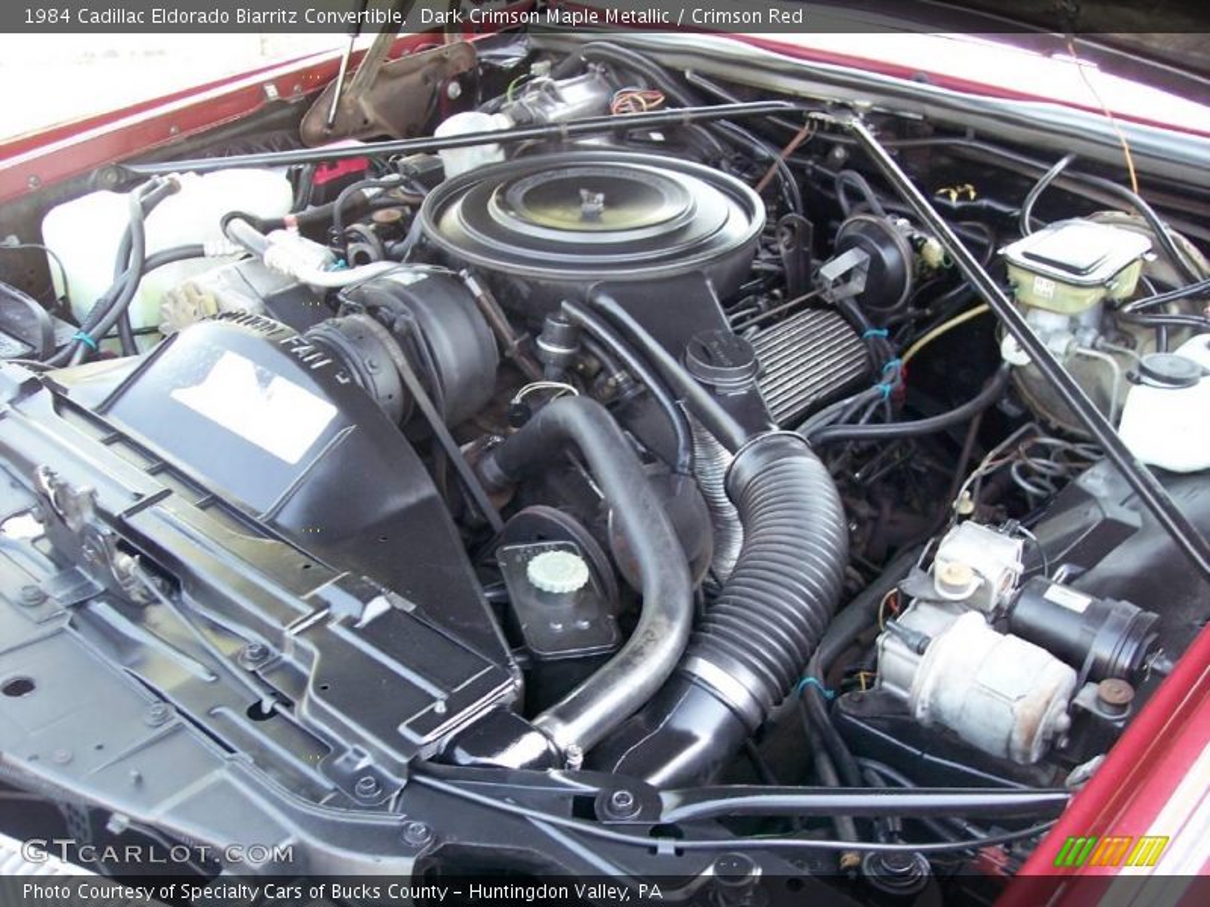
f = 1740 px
What is the Euclidean distance between the air cleaner lid at (x=593, y=216) and the yellow wire at (x=1107, y=117) in m? Tell me briefly. Answer: Roughly 0.62 meters.
Let me check the distance from the black rubber hose at (x=646, y=549) to the black metal bar at (x=481, y=138). (in m) Tell me briefly. Answer: I get 0.70 meters.
Find the bigger object: the black metal bar at (x=481, y=138) or the air cleaner lid. Tell me briefly. Answer: It'd be the black metal bar.
